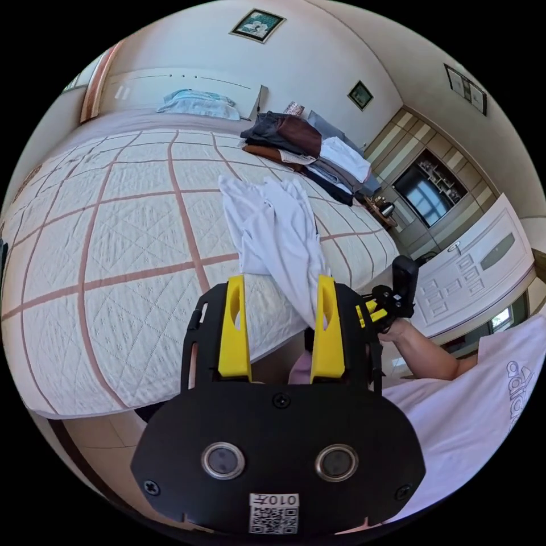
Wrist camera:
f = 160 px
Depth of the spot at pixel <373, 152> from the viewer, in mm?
That's 2400 mm.

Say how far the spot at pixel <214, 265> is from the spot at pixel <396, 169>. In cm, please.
Around 398 cm.

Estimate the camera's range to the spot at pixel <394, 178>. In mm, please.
The spot at pixel <394, 178> sits about 2349 mm away.

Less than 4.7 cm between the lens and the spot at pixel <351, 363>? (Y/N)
N

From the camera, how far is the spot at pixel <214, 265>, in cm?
Around 22 cm.

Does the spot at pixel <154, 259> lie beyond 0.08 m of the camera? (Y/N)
Y

